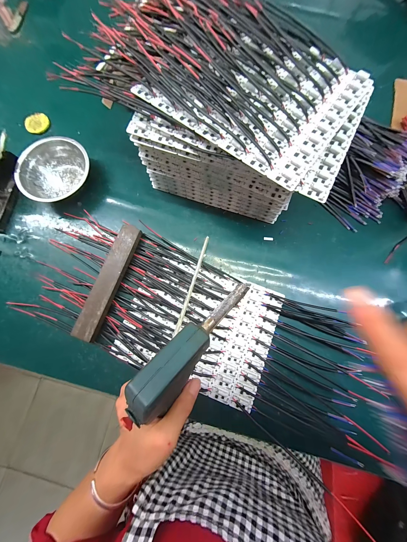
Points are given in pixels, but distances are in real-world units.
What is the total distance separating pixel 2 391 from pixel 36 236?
1030 mm

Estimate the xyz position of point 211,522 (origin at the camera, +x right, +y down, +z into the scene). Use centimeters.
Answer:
(0.7, 22.5, 17.1)

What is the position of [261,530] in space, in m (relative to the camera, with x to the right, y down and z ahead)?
(0.054, 0.239, 0.175)

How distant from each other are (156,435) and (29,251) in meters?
0.373

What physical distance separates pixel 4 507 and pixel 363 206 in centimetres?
167.1

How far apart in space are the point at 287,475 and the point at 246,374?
165 millimetres

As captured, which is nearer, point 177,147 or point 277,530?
point 277,530

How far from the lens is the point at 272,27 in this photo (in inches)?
9.69

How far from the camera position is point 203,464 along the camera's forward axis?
25.9cm

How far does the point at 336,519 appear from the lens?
46.6 centimetres

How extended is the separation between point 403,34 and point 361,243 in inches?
23.17

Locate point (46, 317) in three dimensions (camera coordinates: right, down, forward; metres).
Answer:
(-0.266, 0.078, 0.323)

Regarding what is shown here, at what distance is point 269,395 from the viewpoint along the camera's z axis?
0.302 metres

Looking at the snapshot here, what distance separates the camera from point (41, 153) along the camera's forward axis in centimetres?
35.9

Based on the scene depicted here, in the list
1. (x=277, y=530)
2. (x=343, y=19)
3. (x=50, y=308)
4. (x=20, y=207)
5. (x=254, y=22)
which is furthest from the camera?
(x=343, y=19)

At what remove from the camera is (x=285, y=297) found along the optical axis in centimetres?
33.3

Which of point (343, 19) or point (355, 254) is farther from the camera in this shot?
point (343, 19)

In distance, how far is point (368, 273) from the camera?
0.338 metres

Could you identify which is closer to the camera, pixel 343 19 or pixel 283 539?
pixel 283 539

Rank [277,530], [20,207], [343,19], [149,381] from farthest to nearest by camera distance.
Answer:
[343,19]
[20,207]
[277,530]
[149,381]

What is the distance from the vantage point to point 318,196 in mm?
235

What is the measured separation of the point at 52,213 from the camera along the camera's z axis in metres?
0.365

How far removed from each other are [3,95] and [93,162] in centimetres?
27.2
